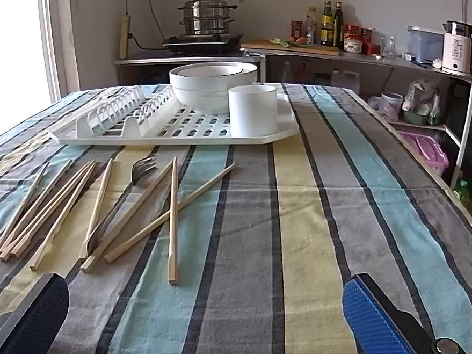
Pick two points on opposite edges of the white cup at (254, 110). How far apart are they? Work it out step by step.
True size ≈ 6.3 cm
Endpoints: (229, 112), (276, 109)
Size in the image = √((276 − 229)² + (112 − 109)²) = 47 px
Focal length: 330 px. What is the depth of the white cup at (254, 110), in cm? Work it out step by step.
Distance from the camera = focal length × true size / size in the image = 330 × 6.3 / 47 = 44.2 cm
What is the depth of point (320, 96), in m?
0.68
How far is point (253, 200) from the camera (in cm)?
32.1
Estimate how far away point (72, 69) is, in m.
1.35
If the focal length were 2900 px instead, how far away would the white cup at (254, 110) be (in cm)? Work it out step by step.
Distance from the camera = focal length × true size / size in the image = 2900 × 6.3 / 47 = 388.7 cm
